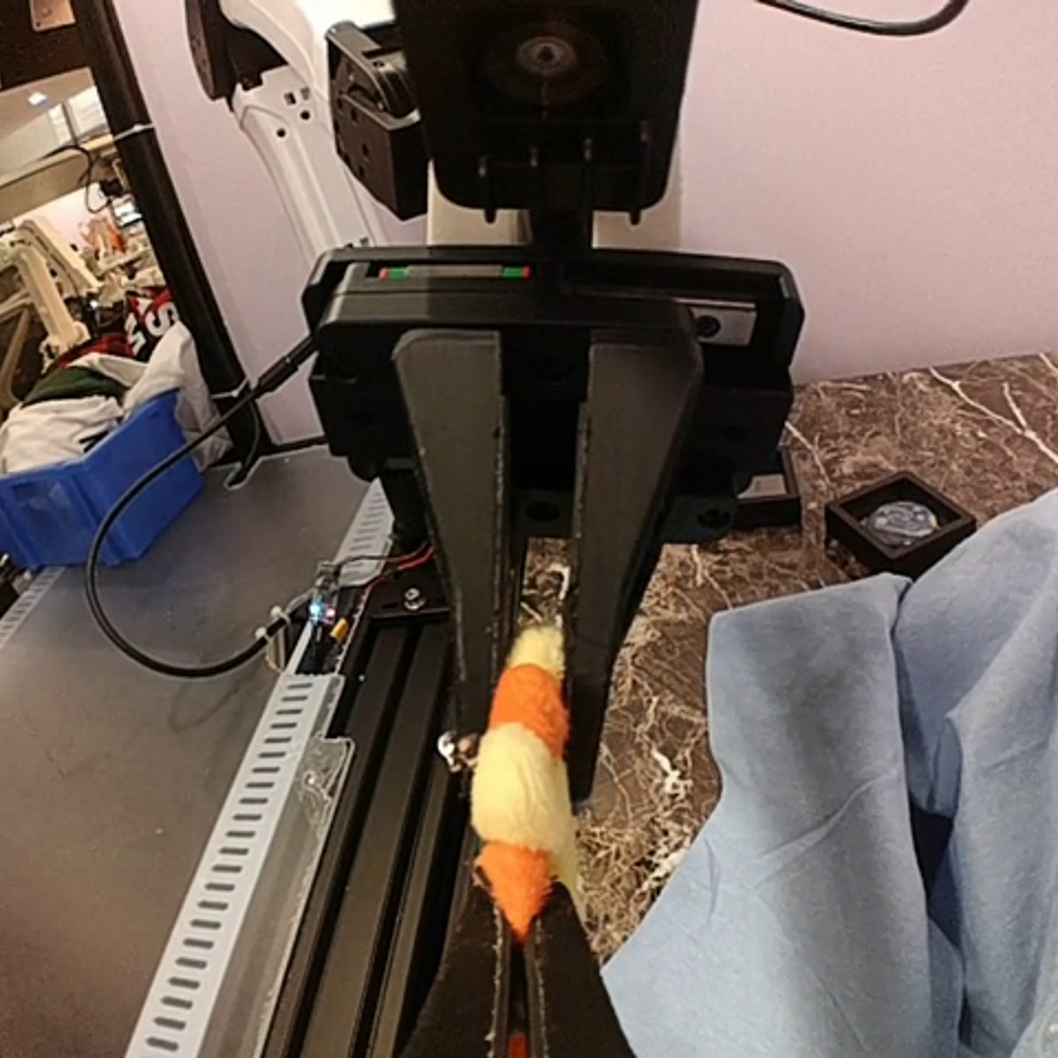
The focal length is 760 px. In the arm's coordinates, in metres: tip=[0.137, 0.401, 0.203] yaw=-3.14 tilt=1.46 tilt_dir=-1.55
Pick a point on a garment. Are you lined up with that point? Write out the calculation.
Garment: at (1045, 693)
Where the gripper would land if lowered vertically: (521, 913)
Error right in the image: about 0.160 m
Error up in the image: about 0.095 m
Image right, in the arm's axes = (cos(yaw), sin(yaw)) = (cos(-3.14), sin(-3.14)) = (-1.000, -0.002)
Image up, in the arm's axes = (-sin(yaw), cos(yaw)) = (0.002, -1.000)
Move = error right * image right + error up * image up = 0.160 * (-1.000, -0.002) + 0.095 * (0.002, -1.000) = (-0.160, -0.095) m
Goal = tip + move = (0.137, 0.401) + (-0.160, -0.095) = (-0.023, 0.306) m
Distance to move = sqrt((-0.160)^2 + (-0.095)^2) = 0.186 m
Lined up (within 0.02 m)? 0.186 >= 0.02, so no
